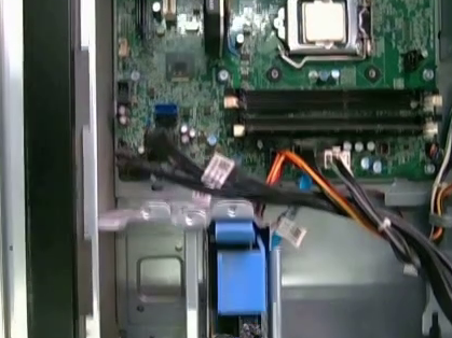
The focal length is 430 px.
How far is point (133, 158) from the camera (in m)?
0.29
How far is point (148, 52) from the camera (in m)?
0.32
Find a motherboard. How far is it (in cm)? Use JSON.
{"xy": [270, 37], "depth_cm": 32.3}
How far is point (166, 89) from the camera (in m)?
0.32
